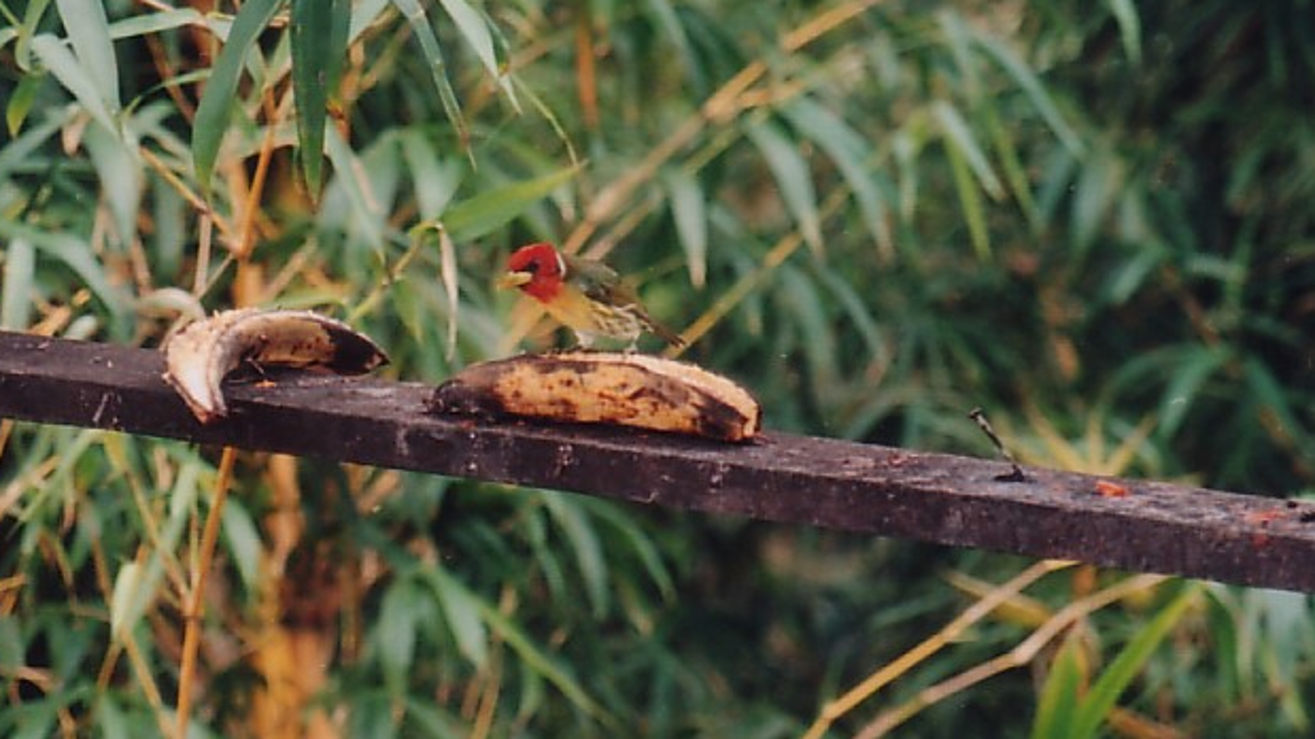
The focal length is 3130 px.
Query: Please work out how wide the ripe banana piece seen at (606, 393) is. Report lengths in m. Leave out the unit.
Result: 0.031
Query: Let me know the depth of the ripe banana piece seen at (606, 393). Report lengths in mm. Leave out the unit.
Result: 1376
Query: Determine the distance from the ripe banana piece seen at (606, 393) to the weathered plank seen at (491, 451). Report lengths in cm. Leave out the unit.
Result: 6.2
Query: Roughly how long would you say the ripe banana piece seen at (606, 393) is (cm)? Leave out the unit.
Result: 14.1
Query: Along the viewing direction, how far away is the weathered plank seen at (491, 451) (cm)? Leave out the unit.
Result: 134.8
